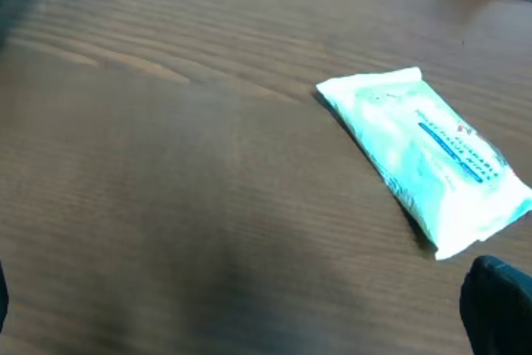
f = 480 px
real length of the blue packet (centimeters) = 11.5
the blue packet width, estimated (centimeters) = 5.9
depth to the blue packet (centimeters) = 24.8
